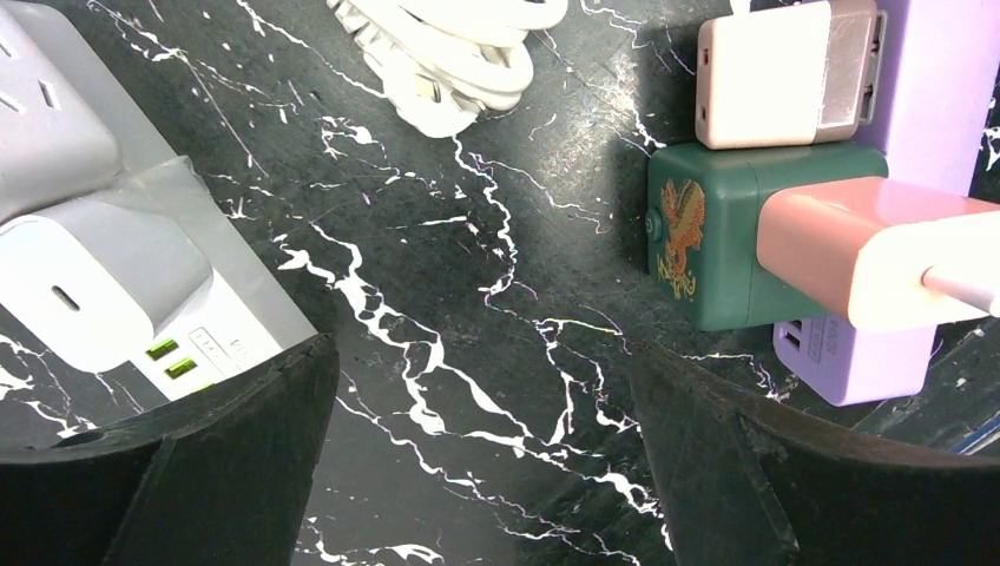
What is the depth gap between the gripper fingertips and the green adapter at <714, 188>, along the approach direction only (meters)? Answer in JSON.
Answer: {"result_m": 0.037}
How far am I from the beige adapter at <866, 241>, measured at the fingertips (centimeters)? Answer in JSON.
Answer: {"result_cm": 9.8}
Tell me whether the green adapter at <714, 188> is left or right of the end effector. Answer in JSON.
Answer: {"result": "right"}
